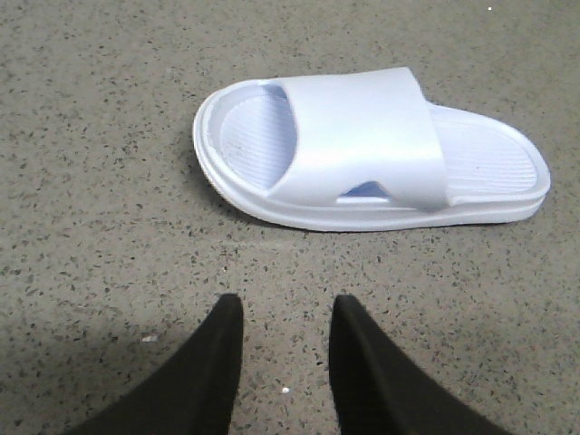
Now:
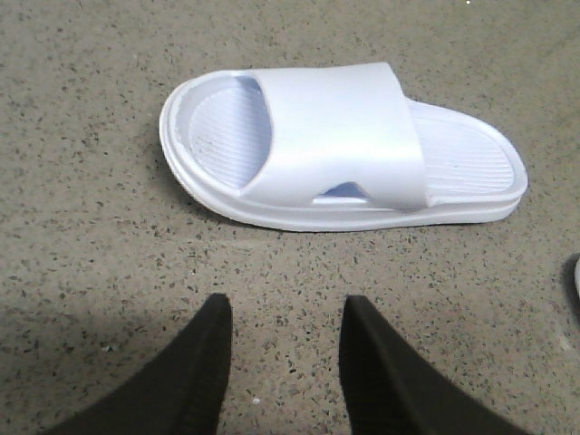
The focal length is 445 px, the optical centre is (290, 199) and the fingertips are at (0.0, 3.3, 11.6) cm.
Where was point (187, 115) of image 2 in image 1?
[218, 122]
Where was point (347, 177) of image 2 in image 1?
[369, 176]
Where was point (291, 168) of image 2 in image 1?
[315, 169]
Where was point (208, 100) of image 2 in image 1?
[237, 108]
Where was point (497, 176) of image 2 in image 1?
[519, 176]
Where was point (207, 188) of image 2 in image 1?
[237, 189]
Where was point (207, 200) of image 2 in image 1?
[237, 201]
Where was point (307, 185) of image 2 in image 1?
[331, 185]
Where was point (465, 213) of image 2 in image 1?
[487, 213]
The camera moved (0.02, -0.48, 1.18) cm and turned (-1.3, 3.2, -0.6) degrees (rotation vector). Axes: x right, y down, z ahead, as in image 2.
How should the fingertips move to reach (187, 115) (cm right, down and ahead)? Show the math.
In image 1: (218, 122)
Lens distortion: small
Without the rotation = (218, 122) rotated by (1.3, -3.2, 0.6) degrees = (193, 110)
Shift in x = 193 − 187 = 6 px, too small to triangulate
Depth by eye ≈ 21.7 cm
Right of the camera = (x − centre x) × depth ÷ focal length = (187 − 290) × 21.7 ÷ 445 = -5.0 cm
Down from the camera = (y − centre y) × depth ÷ focal length = (115 − 199) × 21.7 ÷ 445 = -4.1 cm
Offset = (right, down, depth) − fingertips = (-5.0, -4.1, 21.7) − (0.0, 3.3, 11.6) = (-5.0, -7.4, 10.1) cm
Is that point where the fingertips would close? no
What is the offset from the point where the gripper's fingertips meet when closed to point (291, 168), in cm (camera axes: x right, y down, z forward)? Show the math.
In image 1: (315, 169)
Lens distortion: small
Without the rotation = (315, 169) rotated by (1.3, -3.2, 0.6) degrees = (291, 159)
Shift in y = 159 − 168 = -9 px, too small to triangulate
Depth by eye ≈ 20.9 cm
Right of the camera = (x − centre x) × depth ÷ focal length = (291 − 290) × 20.9 ÷ 445 = 0.0 cm
Down from the camera = (y − centre y) × depth ÷ focal length = (168 − 199) × 20.9 ÷ 445 = -1.5 cm
Offset = (right, down, depth) − fingertips = (0.0, -1.5, 20.9) − (0.0, 3.3, 11.6) = (0.0, -4.8, 9.3) cm
Is that point where the fingertips would close? no
